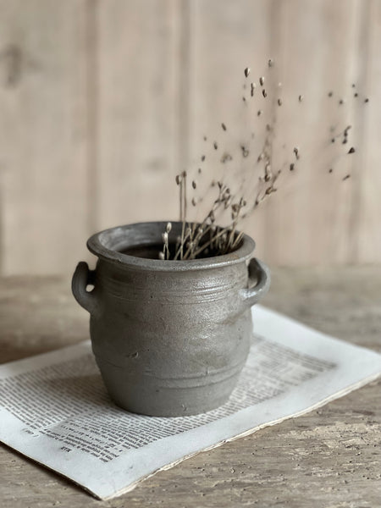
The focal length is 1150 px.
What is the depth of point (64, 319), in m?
1.049
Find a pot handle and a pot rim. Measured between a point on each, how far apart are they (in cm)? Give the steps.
Pot handle: pixel (82, 285), depth ≈ 86.5 cm
Pot rim: pixel (158, 263), depth ≈ 81.5 cm
Gap in the image plane ≈ 6.1 cm
Depth gap = 86.5 - 81.5 = 5.0 cm
Distance = √(gap in the image plane² + depth gap²) = √(6.1² + 5.0²) = 7.9 cm
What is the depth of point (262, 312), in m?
1.061
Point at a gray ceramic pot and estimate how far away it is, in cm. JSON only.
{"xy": [168, 320], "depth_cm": 83.0}
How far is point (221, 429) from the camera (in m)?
0.840
